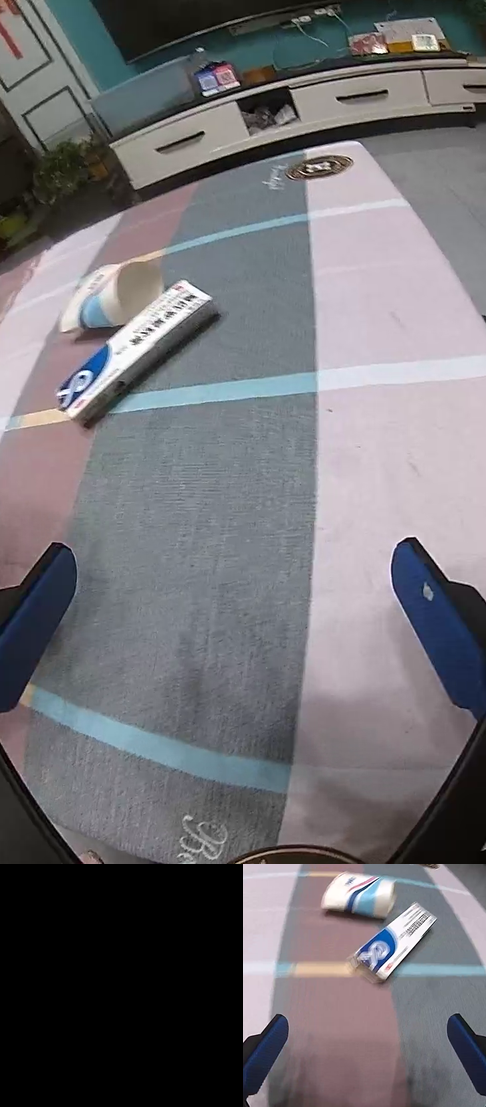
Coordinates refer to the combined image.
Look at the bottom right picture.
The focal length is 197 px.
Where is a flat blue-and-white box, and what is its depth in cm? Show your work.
Pixel: (395, 943)
Edge pixels: (382, 929), (409, 953)
Size in pixels = √((409 − 382)² + (953 − 929)²) = 36 px
Real size ≈ 4.1 cm
Distance from the camera = focal length × real size / size in pixels = 197 × 4.1 / 36 = 22.4 cm
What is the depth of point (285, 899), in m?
0.271
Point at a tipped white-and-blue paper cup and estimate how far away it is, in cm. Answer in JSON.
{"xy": [360, 900], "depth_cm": 23.9}
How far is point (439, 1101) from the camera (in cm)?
14.0
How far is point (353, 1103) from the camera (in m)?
0.133
